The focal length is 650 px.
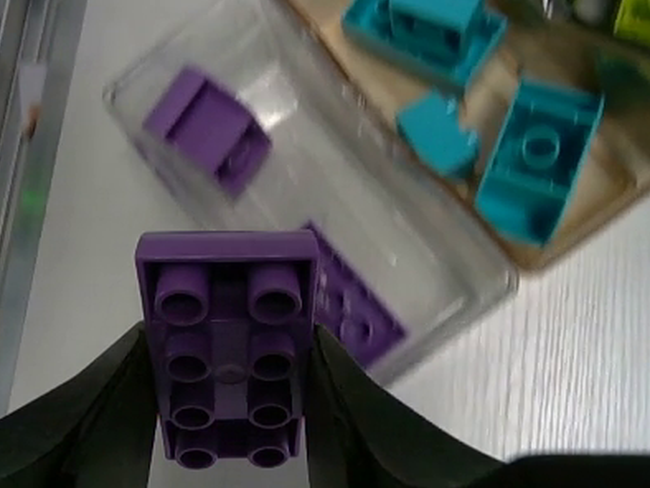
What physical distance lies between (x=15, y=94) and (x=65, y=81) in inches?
1.36

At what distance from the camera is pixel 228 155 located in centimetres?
26.8

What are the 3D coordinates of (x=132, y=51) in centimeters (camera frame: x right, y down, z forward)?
(-10.1, -10.1, 33.3)

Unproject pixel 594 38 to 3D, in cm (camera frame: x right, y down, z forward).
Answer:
(9.8, -7.5, 24.8)

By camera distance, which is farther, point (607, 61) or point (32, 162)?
point (32, 162)

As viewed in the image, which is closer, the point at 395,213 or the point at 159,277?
the point at 159,277

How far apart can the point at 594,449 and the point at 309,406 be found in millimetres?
185

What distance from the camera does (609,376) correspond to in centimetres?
27.1

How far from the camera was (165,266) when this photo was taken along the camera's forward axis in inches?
4.56

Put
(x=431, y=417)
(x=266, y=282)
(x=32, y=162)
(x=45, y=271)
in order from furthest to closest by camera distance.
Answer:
(x=32, y=162) > (x=45, y=271) > (x=431, y=417) > (x=266, y=282)

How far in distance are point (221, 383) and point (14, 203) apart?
0.255 m

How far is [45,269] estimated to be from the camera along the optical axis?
0.316m

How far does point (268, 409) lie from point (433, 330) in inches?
5.96

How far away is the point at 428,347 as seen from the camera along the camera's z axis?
0.922 feet

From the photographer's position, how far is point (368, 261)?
0.962 ft

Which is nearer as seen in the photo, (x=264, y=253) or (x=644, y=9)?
(x=264, y=253)

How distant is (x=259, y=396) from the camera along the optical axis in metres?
0.135

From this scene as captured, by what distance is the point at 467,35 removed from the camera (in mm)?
261

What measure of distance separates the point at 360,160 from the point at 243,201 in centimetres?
5.8

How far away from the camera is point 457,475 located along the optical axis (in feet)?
0.232

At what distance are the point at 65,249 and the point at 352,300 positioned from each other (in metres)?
0.152

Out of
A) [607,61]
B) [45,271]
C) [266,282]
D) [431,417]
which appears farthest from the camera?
[45,271]

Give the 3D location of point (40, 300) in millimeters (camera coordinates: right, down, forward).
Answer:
(-144, 29, 313)
